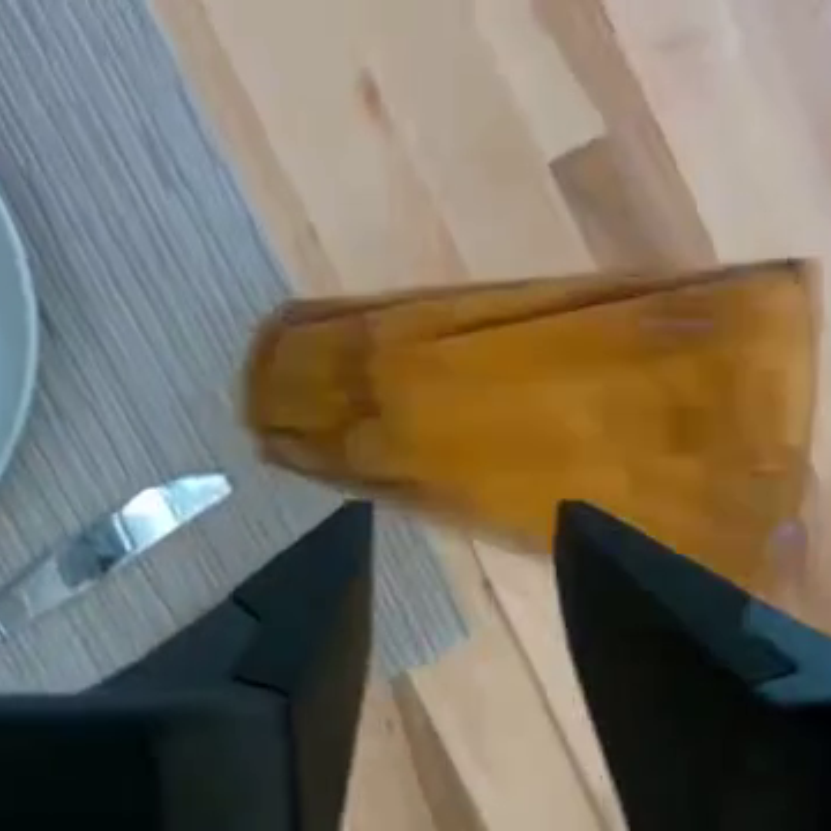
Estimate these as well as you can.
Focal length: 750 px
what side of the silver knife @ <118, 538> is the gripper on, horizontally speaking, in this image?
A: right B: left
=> A
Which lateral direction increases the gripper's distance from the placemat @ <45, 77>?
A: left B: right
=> B
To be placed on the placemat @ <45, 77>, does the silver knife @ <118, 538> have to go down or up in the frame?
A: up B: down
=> A
